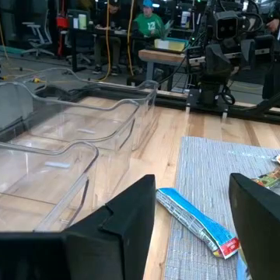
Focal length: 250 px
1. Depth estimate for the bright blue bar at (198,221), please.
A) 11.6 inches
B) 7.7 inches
A) 11.6 inches
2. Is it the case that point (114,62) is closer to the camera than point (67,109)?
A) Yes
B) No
B) No
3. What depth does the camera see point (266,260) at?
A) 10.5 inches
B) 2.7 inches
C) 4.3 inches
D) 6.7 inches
B) 2.7 inches
